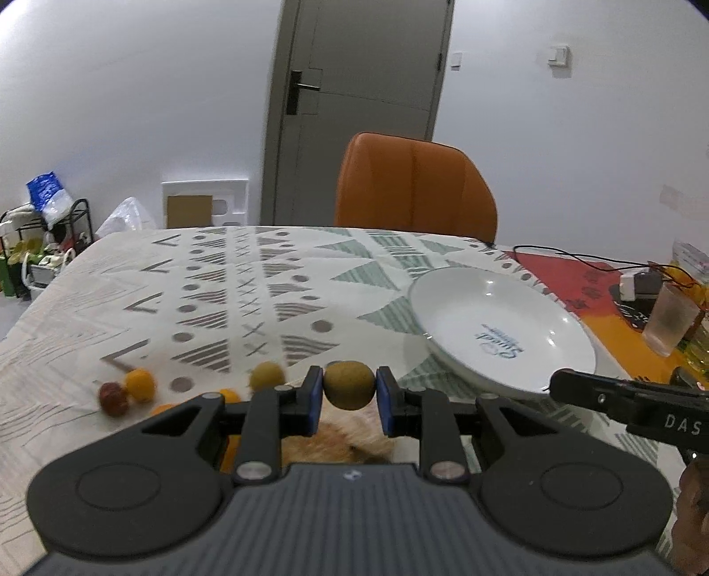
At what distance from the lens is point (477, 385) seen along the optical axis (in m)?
0.241

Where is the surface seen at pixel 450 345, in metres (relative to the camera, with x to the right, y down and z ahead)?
(0.093, 0.047, 0.300)

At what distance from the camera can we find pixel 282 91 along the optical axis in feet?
4.414

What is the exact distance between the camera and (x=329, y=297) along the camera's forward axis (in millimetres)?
342

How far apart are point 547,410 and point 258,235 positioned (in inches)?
16.93

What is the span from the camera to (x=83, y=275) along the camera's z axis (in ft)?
1.033

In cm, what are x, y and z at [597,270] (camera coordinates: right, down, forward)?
(58.5, -6.1, 62.5)

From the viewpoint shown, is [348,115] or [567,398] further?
[348,115]

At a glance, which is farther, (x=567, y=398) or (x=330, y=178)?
(x=330, y=178)

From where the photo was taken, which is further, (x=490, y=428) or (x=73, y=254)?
(x=73, y=254)

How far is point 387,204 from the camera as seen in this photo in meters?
0.773

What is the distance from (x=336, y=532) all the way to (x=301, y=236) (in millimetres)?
464

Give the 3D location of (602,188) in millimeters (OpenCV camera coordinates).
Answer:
(753, -322, 741)

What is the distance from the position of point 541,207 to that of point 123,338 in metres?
1.217

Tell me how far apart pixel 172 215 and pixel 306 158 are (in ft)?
2.428

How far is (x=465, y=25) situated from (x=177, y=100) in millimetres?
1494

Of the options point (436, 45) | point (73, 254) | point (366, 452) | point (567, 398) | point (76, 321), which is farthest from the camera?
point (436, 45)

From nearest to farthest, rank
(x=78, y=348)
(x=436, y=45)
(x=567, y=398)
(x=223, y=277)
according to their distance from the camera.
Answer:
(x=567, y=398) < (x=78, y=348) < (x=223, y=277) < (x=436, y=45)

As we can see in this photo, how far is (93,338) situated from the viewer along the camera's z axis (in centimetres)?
22.9

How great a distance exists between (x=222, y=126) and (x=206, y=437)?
1.656 meters

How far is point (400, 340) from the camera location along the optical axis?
303mm

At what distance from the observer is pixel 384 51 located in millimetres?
1339

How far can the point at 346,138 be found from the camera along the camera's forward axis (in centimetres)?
154.8
